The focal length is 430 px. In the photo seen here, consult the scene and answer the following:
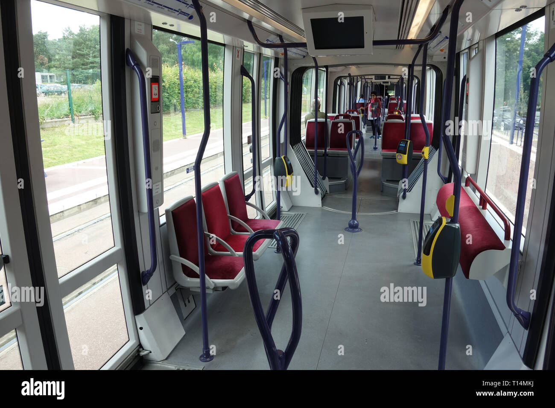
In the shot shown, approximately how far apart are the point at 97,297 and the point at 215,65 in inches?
112

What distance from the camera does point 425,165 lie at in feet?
15.4

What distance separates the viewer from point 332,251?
536cm

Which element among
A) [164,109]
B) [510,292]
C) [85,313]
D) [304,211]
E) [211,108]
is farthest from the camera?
[304,211]

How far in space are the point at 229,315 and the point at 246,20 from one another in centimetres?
262

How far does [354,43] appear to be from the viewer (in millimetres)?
2990

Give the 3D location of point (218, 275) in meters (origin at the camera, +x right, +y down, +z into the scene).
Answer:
(-0.49, 0.59, 3.60)

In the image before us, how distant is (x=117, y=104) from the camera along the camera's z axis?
291cm

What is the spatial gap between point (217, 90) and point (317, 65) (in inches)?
77.7

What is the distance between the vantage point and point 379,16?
3.38 metres

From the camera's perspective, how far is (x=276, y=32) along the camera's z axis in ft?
14.9

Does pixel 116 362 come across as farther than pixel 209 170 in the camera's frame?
No

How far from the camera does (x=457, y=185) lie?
93.7 inches

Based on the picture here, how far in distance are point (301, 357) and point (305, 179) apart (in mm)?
4453

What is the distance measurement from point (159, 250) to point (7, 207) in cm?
152

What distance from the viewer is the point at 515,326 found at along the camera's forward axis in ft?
9.30

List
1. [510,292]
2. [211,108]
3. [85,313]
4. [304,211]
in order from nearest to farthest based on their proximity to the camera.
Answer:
[510,292] < [85,313] < [211,108] < [304,211]

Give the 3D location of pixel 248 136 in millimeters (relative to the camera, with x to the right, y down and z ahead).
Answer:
(-396, -911, 5852)

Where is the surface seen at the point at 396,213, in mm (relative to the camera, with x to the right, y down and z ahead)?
(1913, 154, 6926)

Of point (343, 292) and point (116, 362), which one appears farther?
point (343, 292)

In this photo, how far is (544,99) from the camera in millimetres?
2650

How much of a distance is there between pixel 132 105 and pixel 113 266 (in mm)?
1146

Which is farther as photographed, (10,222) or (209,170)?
(209,170)
